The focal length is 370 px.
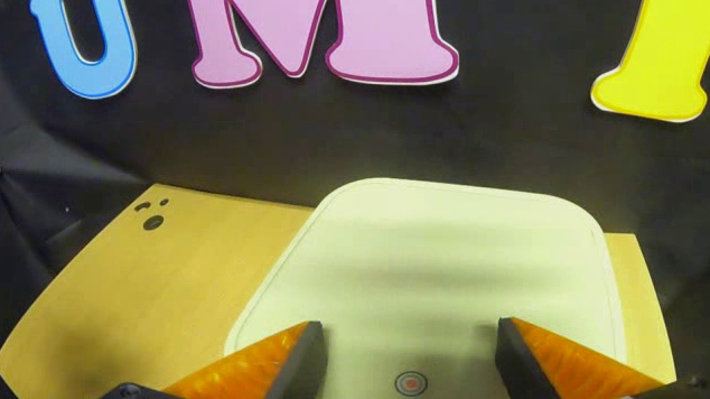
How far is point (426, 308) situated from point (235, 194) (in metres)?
0.570

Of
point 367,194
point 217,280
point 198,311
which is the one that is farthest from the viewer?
point 217,280

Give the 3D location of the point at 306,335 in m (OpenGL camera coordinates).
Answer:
(-0.022, -0.064, -0.140)

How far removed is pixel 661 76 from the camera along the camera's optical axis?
0.817 feet

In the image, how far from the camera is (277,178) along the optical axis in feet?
1.912

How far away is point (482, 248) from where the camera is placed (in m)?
0.206

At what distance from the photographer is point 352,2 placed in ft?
0.990

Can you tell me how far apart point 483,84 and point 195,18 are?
0.349m

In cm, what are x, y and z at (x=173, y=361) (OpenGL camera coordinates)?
(-25.4, -24.7, -39.8)

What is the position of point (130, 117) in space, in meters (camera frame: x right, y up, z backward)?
(-0.404, 0.154, -0.535)

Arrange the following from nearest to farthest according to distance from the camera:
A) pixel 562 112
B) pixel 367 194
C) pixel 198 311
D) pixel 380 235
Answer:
pixel 380 235 → pixel 367 194 → pixel 562 112 → pixel 198 311

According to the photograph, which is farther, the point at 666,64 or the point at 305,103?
the point at 305,103

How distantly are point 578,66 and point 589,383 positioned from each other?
0.332 metres

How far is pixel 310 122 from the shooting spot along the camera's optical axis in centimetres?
44.9

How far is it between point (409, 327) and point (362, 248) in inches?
2.71

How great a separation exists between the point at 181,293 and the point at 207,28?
42.5cm

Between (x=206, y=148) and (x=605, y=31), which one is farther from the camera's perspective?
(x=206, y=148)

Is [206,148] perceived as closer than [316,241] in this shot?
No

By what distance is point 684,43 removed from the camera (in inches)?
8.18

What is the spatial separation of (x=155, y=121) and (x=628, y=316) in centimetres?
79.5

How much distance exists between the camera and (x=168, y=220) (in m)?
0.663

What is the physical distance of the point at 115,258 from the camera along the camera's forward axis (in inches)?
22.63

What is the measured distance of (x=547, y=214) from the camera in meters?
0.217
